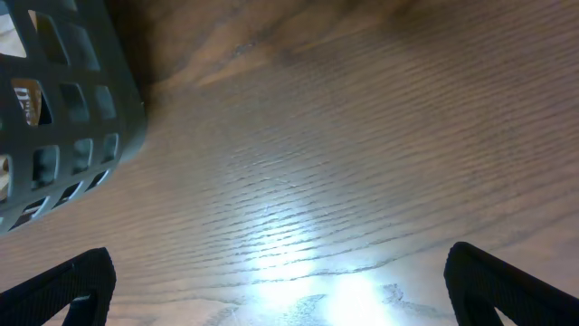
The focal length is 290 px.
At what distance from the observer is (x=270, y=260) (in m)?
0.234

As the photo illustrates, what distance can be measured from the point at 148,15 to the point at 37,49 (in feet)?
0.305

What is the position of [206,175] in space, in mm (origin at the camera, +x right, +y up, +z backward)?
(-63, -11, -230)

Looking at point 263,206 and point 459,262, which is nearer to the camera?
point 459,262

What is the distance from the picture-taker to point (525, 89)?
17.6 centimetres

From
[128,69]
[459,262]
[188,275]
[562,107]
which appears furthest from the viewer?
[188,275]

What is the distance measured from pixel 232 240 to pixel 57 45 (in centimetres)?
17.0

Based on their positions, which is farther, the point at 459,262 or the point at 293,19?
the point at 293,19

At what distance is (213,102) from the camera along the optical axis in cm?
21.6

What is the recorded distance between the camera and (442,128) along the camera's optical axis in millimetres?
190

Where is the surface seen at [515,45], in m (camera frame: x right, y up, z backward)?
(0.136, 0.069, -0.173)

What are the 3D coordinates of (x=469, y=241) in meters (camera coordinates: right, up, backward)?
(0.126, -0.055, -0.201)

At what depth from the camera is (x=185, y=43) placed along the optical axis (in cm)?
21.1

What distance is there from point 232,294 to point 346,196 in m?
0.131

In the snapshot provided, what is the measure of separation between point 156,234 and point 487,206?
25.3cm

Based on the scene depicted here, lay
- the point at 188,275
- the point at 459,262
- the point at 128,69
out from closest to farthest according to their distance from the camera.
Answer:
the point at 459,262 < the point at 128,69 < the point at 188,275

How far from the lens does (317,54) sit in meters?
0.195

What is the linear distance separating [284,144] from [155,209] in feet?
0.411

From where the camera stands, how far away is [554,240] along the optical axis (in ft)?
0.624

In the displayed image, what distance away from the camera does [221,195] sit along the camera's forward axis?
231 mm

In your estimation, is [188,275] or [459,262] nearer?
[459,262]

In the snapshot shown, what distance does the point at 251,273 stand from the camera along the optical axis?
0.789 feet

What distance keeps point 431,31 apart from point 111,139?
0.210 meters
